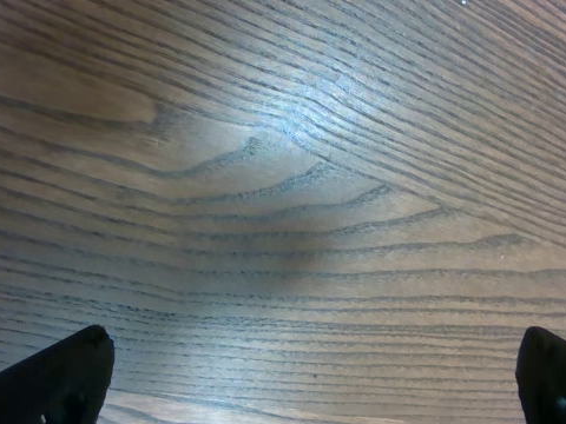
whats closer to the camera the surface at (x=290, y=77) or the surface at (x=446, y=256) The surface at (x=290, y=77).
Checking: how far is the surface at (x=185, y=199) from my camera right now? 156 millimetres.
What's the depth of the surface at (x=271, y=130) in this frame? 155 millimetres.
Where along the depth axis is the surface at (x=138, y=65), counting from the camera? 140 millimetres.
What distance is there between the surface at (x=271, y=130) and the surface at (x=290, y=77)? 22 millimetres.
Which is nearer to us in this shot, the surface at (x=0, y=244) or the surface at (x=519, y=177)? The surface at (x=0, y=244).
